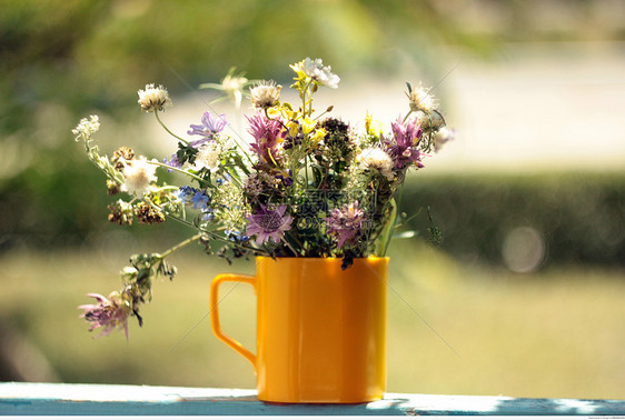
the wildflower at pixel (107, 313) measured width (m) = 0.03
the mug handle - width (m) = 0.03
longest extent of the mug handle (m) = 0.06
the bouquet of wildflowers at pixel (264, 181) → the mug handle at pixel (216, 313) length (m) = 0.11
